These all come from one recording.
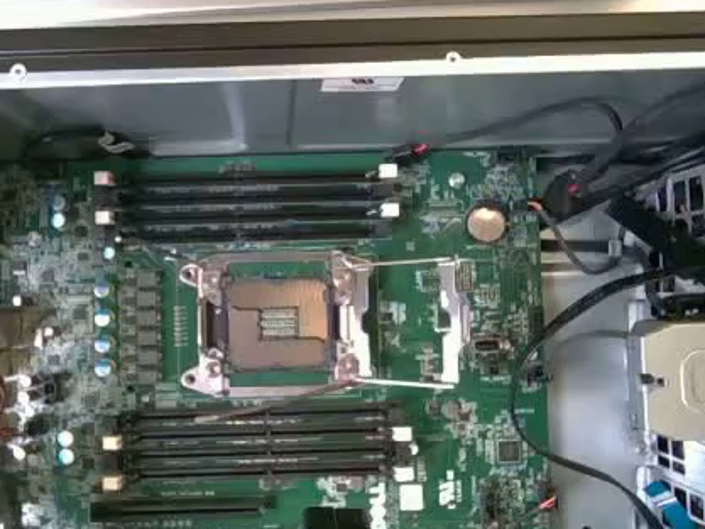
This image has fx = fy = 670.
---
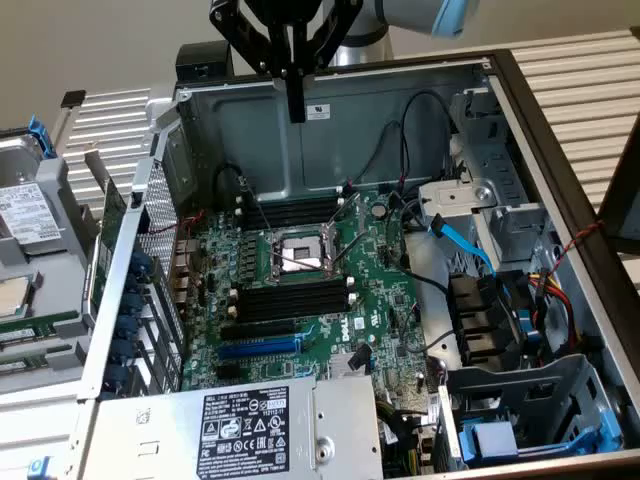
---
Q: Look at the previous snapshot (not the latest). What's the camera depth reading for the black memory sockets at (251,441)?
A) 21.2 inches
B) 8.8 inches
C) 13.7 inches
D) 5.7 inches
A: C)
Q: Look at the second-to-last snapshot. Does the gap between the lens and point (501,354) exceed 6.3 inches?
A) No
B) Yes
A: B)
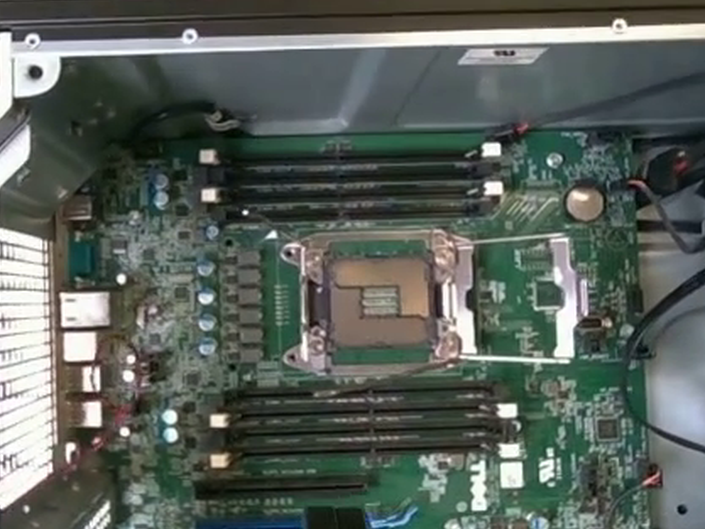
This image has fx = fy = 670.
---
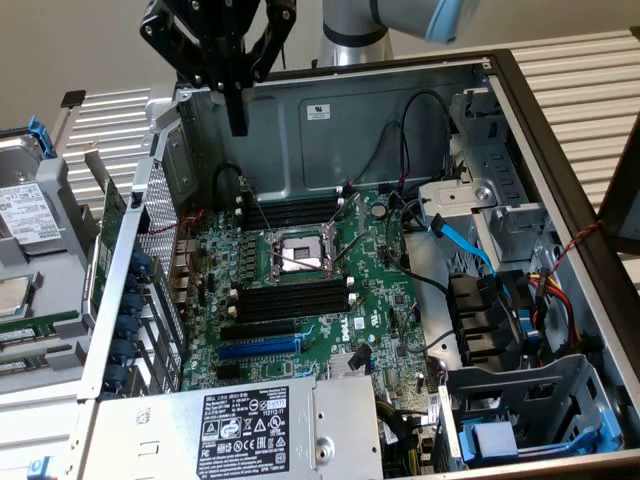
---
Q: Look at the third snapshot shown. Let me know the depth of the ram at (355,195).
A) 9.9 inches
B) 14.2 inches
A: B)
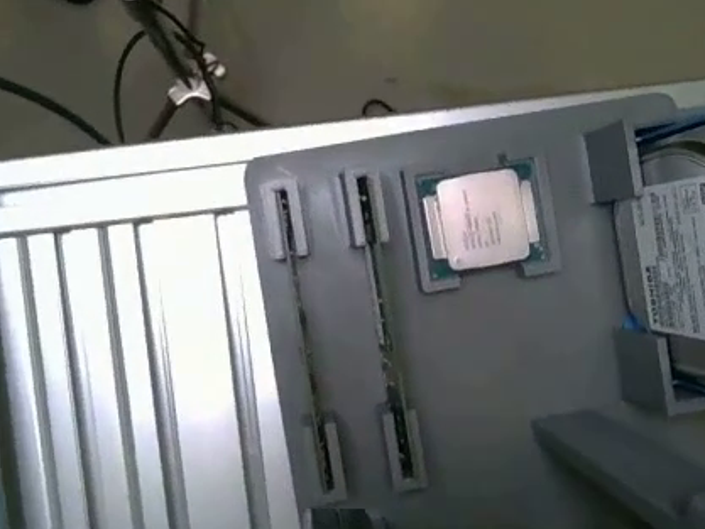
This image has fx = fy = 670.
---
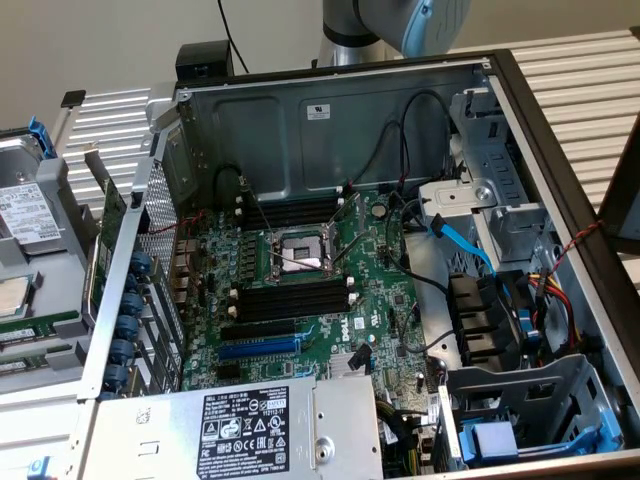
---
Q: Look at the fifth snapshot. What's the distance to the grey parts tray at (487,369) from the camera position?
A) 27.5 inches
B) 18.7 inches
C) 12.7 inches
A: C)
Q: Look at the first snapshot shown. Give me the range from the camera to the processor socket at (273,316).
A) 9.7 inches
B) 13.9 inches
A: B)
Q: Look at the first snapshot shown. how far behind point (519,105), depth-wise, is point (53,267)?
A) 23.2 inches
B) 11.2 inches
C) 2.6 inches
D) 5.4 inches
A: C)
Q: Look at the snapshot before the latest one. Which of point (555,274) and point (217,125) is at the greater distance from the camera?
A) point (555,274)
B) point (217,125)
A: B)
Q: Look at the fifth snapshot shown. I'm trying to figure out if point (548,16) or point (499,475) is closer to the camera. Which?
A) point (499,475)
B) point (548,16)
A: A)
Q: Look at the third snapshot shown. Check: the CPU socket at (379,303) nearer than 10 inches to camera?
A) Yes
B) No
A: B)
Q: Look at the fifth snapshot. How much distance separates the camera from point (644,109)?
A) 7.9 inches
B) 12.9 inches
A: B)
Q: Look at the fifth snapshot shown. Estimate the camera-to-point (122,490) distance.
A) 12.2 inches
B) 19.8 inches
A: A)
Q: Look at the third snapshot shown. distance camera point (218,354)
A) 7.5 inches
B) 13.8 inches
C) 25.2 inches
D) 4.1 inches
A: B)
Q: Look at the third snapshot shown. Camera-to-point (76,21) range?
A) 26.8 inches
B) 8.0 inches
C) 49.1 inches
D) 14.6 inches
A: B)
